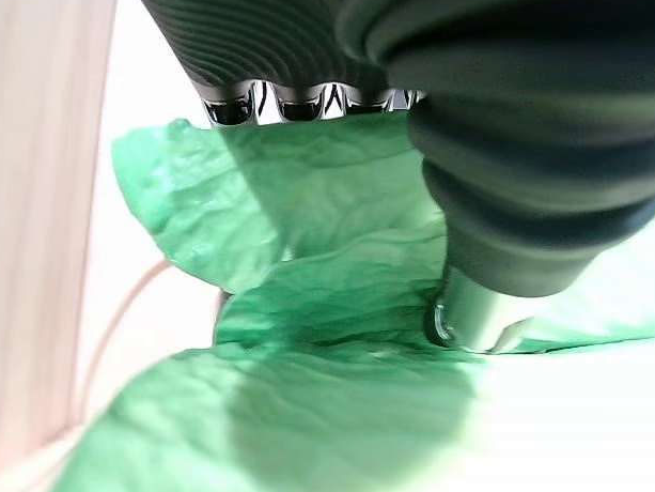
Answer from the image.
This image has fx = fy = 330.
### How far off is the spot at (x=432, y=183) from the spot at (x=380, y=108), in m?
The 3D distance between the spot at (x=380, y=108) and the spot at (x=432, y=183) comes to 0.06 m.

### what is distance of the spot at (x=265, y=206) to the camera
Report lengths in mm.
The spot at (x=265, y=206) sits 115 mm from the camera.

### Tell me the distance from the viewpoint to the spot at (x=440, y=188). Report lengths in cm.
The depth of the spot at (x=440, y=188) is 7 cm.

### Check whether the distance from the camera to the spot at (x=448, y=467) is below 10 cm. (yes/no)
yes

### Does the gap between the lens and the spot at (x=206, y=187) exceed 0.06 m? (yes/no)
yes

